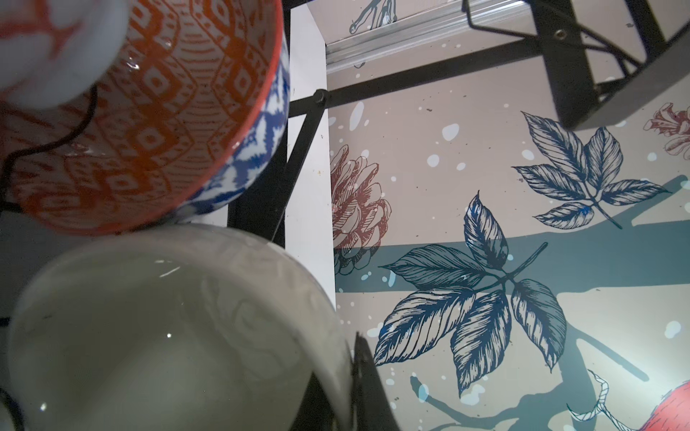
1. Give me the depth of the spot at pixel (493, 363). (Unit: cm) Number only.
41
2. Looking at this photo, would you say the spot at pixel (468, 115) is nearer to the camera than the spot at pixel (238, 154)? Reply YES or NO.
NO.
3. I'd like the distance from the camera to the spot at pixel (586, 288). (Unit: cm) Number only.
38
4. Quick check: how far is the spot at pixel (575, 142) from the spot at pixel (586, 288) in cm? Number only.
22
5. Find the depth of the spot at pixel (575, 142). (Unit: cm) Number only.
40
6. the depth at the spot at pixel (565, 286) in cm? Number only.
39
